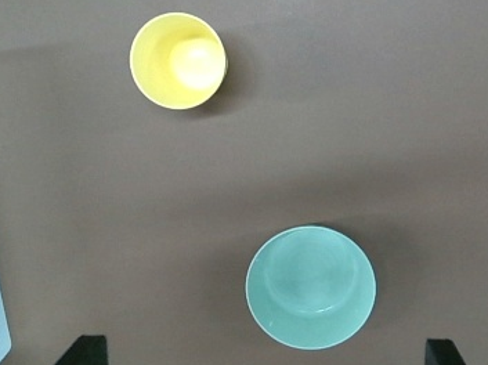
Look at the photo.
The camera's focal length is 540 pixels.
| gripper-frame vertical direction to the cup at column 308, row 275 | Down |
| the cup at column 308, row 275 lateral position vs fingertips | Right 1.6 cm |
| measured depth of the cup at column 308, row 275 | 53.9 cm |
